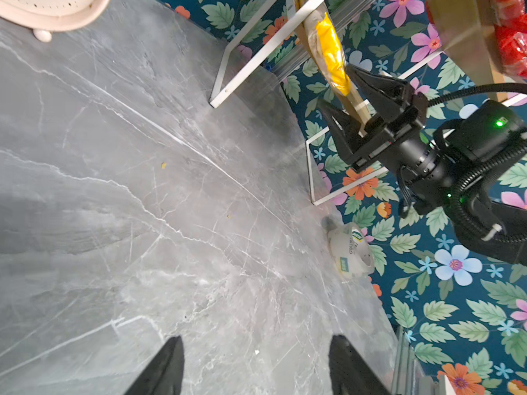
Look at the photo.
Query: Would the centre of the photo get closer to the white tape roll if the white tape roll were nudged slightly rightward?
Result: No.
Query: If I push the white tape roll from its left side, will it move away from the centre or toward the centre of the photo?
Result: Away from the centre.
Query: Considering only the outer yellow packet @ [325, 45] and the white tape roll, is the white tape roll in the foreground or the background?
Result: The background.
